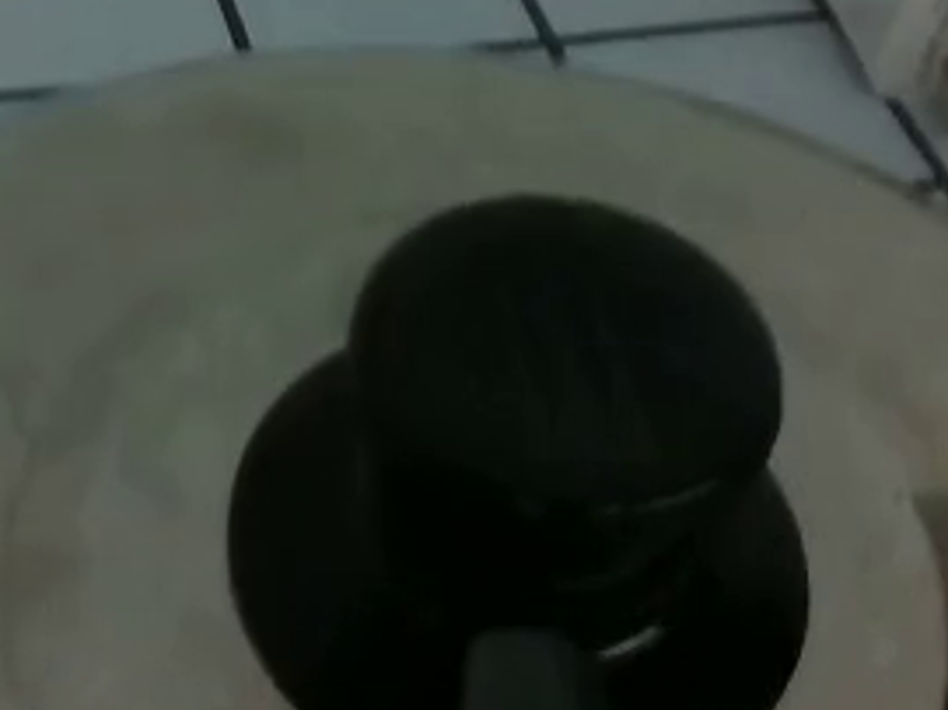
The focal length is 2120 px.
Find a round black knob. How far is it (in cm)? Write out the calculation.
Pixel: (564, 372)
Endpoints: (354, 387), (768, 454)
Span in pixels = sqrt((768 - 354)**2 + (454 - 387)**2) = 419 px
Actual span ~ 3.3 cm
Depth = focal length * actual span / span in pixels = 2120 * 3.3 / 419 = 16.7 cm
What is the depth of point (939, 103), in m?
0.32
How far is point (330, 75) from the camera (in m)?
0.25
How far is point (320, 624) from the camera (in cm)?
18.0
